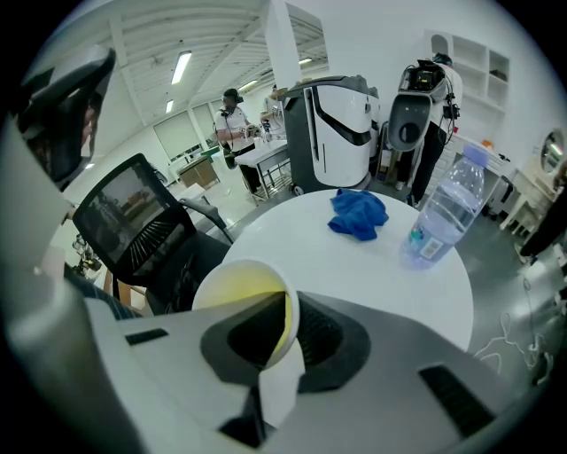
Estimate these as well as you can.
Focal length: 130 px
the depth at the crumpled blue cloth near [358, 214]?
22.2 centimeters
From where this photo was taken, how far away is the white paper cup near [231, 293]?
11.5 centimeters
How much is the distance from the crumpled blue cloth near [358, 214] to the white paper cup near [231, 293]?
22.6 centimeters
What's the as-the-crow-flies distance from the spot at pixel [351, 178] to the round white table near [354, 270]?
98.2 centimeters
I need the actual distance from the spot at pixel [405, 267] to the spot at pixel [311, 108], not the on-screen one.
104.8 centimeters
